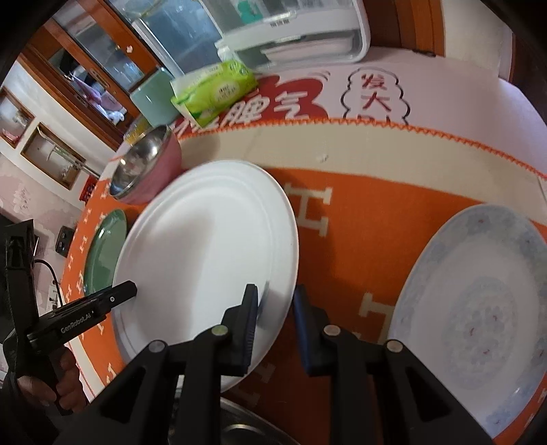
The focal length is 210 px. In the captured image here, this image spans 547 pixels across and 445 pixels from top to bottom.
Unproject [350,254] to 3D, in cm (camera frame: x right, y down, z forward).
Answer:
(5.6, 1.4, 14.6)

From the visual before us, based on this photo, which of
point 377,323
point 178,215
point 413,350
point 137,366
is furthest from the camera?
point 178,215

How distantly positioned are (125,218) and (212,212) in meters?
0.176

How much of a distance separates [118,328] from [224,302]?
0.461 feet

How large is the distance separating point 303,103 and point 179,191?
0.194 metres

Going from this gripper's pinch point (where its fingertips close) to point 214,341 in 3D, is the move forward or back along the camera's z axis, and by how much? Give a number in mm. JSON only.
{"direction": "back", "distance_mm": 60}

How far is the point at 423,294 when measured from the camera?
0.329 feet

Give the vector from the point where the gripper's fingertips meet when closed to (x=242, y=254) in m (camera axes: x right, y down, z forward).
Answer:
(-0.026, -0.023, 0.030)

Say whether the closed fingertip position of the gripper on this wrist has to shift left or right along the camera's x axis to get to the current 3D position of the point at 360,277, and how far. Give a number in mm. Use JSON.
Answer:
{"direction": "right", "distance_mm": 60}

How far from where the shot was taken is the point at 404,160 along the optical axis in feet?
0.511

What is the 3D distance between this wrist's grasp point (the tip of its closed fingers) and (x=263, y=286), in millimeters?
10

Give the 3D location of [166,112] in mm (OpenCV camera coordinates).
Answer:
(-234, -269, 352)

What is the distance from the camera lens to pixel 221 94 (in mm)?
272

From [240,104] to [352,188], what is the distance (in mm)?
252

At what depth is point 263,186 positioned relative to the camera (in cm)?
15.7

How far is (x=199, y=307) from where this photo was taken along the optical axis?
158mm

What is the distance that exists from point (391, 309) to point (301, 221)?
0.099 metres

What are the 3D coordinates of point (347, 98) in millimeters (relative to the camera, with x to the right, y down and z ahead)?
(94, -177, 214)

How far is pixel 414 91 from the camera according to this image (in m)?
0.183

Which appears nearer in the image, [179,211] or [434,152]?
[434,152]

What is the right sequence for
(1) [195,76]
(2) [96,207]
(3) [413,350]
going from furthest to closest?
(2) [96,207] → (1) [195,76] → (3) [413,350]

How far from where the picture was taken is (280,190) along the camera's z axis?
0.488 ft

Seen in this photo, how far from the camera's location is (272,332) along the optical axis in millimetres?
110

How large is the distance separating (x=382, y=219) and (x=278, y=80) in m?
0.304

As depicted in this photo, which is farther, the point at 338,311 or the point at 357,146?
the point at 357,146

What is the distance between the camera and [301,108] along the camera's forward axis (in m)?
0.234
